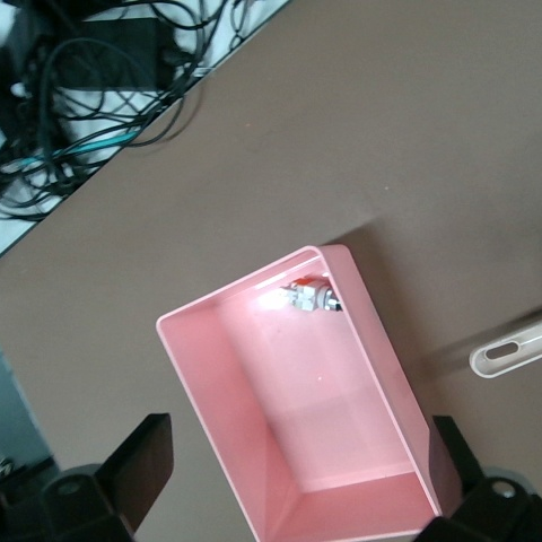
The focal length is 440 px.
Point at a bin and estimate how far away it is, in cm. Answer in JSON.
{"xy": [218, 395], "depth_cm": 56.2}
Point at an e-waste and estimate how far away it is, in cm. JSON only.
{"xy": [308, 296], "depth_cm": 51.5}
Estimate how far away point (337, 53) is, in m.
0.485
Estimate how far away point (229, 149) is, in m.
0.555
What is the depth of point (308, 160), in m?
0.521
